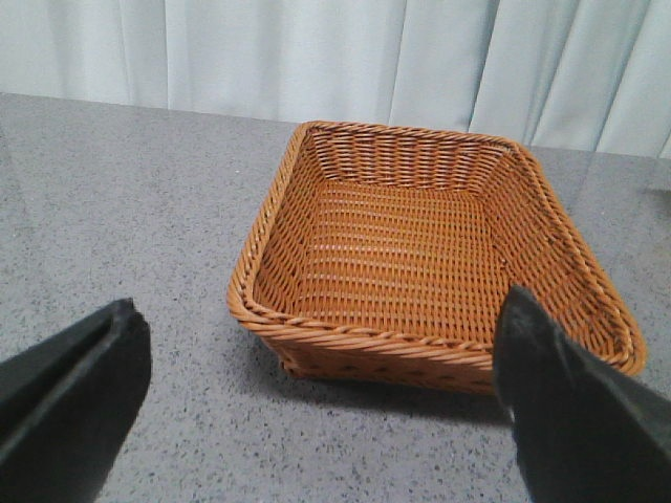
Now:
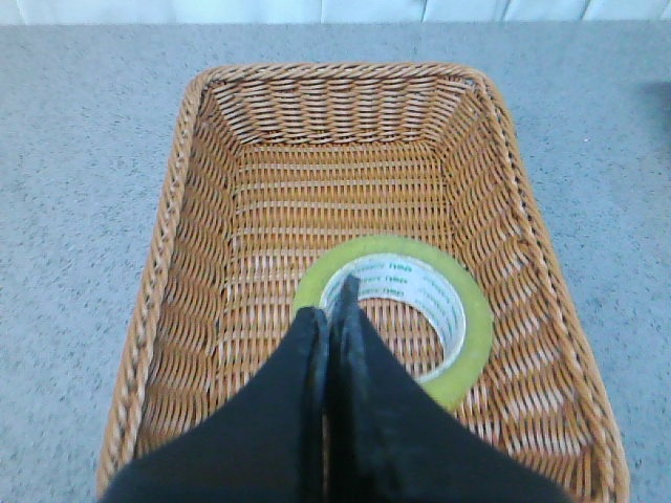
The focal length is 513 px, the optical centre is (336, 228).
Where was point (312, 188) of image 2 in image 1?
[380, 206]
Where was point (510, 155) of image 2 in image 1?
[539, 182]
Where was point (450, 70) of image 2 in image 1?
[491, 138]
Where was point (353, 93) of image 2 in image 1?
[416, 149]
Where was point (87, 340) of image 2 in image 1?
[198, 270]
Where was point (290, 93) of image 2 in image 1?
[369, 144]
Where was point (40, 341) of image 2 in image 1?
[161, 266]
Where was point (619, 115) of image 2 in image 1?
[629, 203]
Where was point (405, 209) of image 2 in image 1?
[454, 226]
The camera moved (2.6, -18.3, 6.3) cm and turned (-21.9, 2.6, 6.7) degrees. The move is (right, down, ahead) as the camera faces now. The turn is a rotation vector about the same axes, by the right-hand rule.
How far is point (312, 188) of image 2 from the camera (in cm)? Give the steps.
In image 1: (380, 206)
Lens distortion: small
Without the rotation = (380, 206) rotated by (21.9, -2.6, -6.7) degrees = (344, -8)
Disparity in y = -8 - 188 = -196 px
Pixels from centre = -8 - 228 = -236 px
Depth = (focal length * move down - pixels from centre * move ahead) / disparity = (513 * (-18.3) - (-236) * 6.3) / (-196) = (-9387.9 - (-1486.8)) / (-196) = -7901.1 / (-196) = 40.3 cm
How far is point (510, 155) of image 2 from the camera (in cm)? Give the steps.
In image 1: (539, 182)
Lens distortion: small
Without the rotation = (539, 182) rotated by (21.9, -2.6, -6.7) degrees = (516, -57)
Disparity in y = -57 - 155 = -212 px
Pixels from centre = -57 - 228 = -285 px
Depth = (focal length * move down - pixels from centre * move ahead) / disparity = (513 * (-18.3) - (-285) * 6.3) / (-212) = (-9387.9 - (-1795.5)) / (-212) = -7592.4 / (-212) = 35.8 cm
